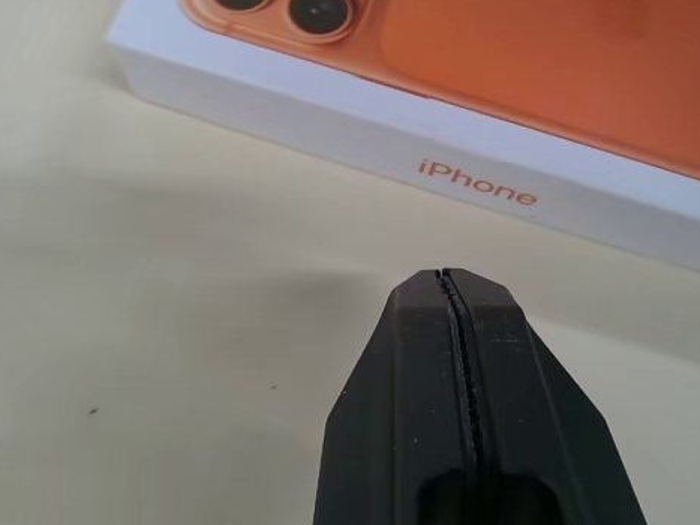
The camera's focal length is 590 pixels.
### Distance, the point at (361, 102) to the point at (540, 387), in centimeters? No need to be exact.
8 cm

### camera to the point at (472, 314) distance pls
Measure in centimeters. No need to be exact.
7 cm

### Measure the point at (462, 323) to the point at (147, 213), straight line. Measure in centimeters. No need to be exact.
9 cm

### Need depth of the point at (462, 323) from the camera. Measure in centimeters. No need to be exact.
7 cm

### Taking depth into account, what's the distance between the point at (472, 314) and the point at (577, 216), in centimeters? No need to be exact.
7 cm

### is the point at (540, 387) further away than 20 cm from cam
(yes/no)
No

